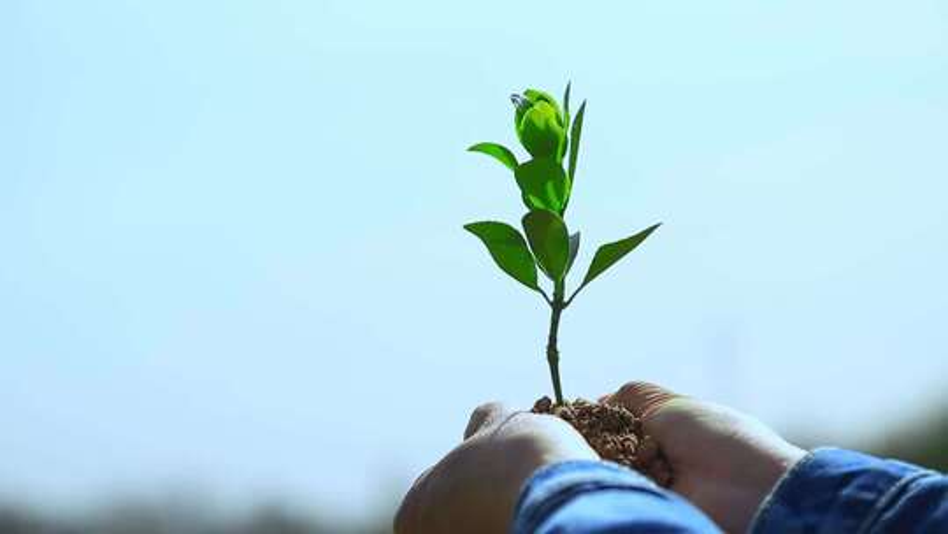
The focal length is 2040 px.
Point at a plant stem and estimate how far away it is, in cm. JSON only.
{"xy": [552, 341], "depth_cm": 104.3}
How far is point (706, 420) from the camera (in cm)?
95.2
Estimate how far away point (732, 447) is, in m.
0.928
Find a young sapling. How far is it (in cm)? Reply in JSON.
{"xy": [560, 257], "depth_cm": 103.1}
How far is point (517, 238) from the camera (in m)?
1.039
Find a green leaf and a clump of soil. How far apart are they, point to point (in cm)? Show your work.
Green leaf: at (613, 253), depth ≈ 103.6 cm
Clump of soil: at (613, 436), depth ≈ 98.8 cm
Offset across the image ≈ 8.9 cm
Depth offset = 103.6 - 98.8 = 4.8 cm
Straight-line distance = √(offset across the image² + depth offset²) = √(8.9² + 4.8²) = 10.1 cm
